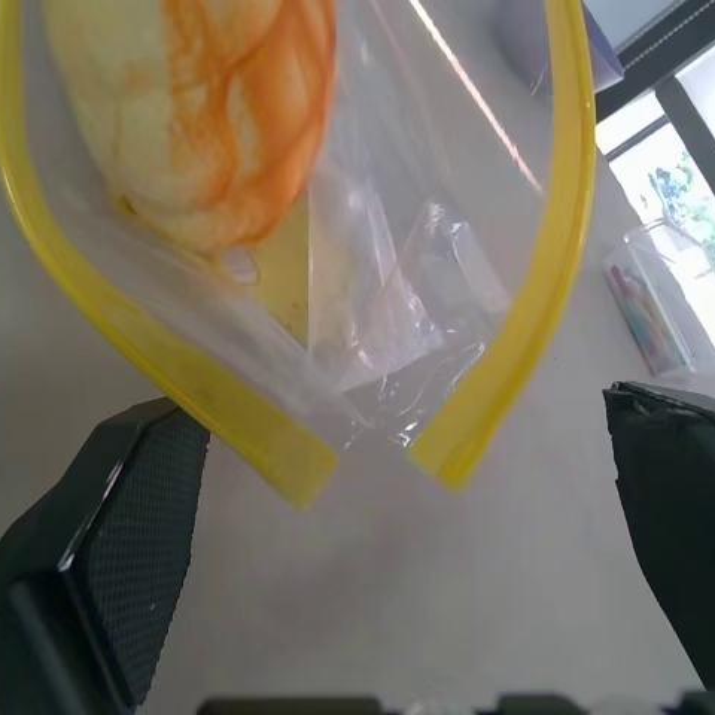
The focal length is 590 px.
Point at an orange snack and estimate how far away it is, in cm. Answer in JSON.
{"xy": [200, 97], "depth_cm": 8.9}
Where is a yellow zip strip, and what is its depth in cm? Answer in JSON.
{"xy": [455, 440], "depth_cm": 9.0}
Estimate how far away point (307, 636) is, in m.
0.110
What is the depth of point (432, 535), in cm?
15.2
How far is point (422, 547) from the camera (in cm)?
14.7
